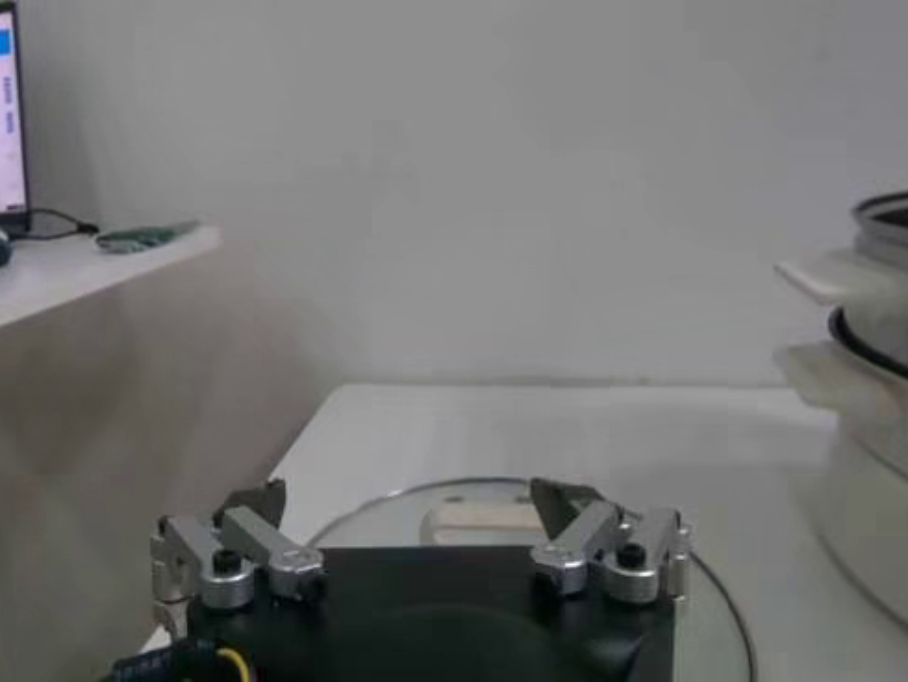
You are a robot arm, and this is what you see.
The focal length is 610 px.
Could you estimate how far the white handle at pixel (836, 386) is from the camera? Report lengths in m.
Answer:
0.335
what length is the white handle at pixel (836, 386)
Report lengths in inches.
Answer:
2.9
